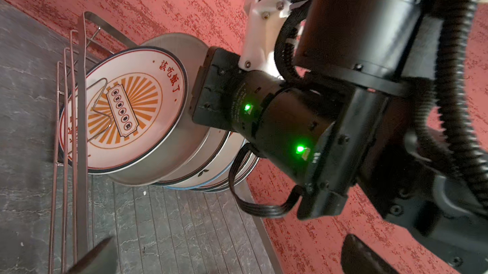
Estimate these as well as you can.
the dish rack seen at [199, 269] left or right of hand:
left
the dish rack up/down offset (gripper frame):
down by 29.2 cm
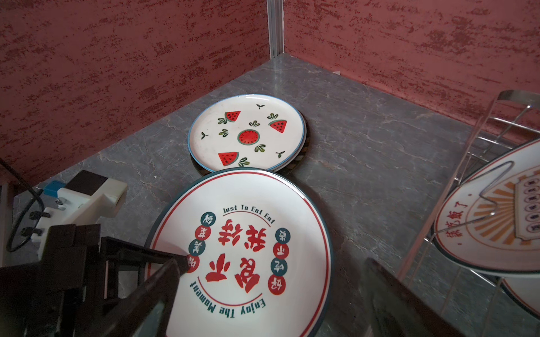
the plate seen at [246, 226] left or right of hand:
left
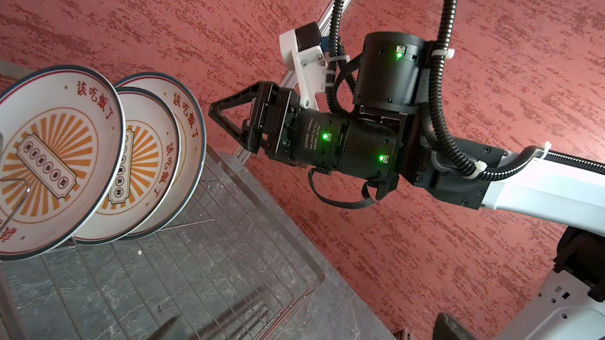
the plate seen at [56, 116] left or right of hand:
left
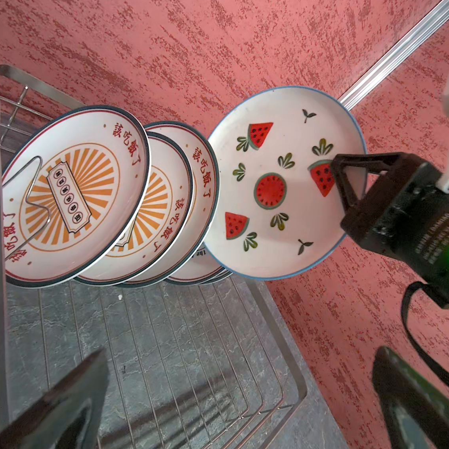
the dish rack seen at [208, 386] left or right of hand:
left
